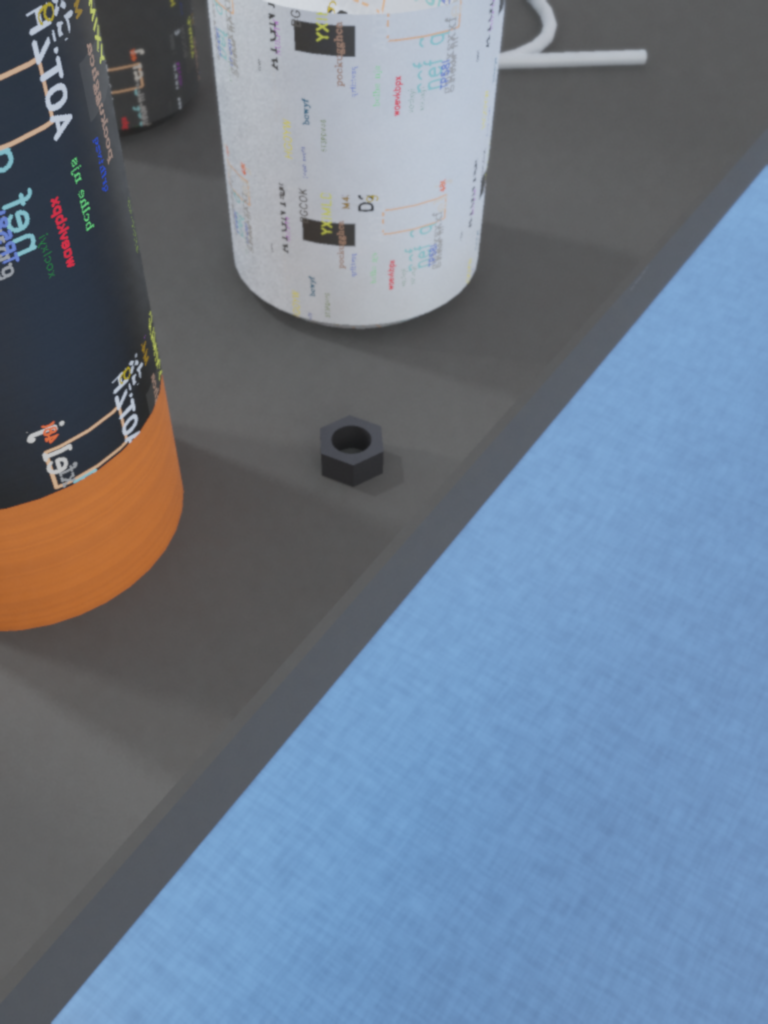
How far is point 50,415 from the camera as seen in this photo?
195 millimetres

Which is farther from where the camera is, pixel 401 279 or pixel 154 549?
pixel 401 279

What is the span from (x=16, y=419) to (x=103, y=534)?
4.2 centimetres

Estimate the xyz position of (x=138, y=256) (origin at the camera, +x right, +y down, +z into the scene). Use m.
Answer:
(-0.050, -0.052, 0.207)

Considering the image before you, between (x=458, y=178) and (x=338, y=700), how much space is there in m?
0.768

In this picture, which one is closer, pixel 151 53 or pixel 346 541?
pixel 346 541

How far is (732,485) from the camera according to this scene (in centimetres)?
119.5

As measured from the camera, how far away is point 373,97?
24.9cm

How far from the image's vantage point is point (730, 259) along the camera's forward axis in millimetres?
1496

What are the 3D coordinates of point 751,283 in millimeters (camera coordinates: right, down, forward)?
(522, -325, 1458)

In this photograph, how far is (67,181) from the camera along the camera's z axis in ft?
0.563

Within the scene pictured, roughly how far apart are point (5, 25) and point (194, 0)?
0.352 meters

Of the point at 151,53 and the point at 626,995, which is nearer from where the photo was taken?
the point at 151,53

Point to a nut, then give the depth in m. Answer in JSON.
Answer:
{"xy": [351, 438], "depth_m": 0.272}

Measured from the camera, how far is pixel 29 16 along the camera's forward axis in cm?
15.1

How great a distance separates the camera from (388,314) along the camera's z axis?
0.299m

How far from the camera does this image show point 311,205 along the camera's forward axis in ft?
0.895

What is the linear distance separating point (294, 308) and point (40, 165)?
0.139 m
